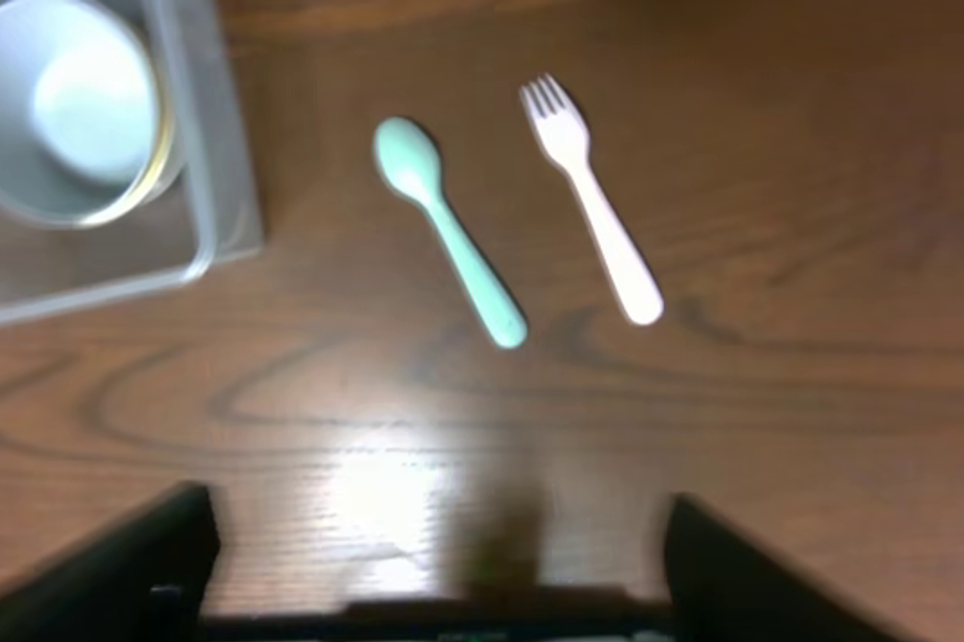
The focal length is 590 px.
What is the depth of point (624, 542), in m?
0.38
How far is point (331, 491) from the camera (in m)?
0.40
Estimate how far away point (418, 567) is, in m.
0.40
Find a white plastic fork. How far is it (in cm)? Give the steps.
Pixel: (554, 117)
Edges: (539, 80), (646, 324)
Size in pixels = √((646 − 539)² + (324 − 80)²) = 266 px
Real size ≈ 15.9 cm
Depth = focal length × real size / size in pixels = 590 × 15.9 / 266 = 35.3 cm
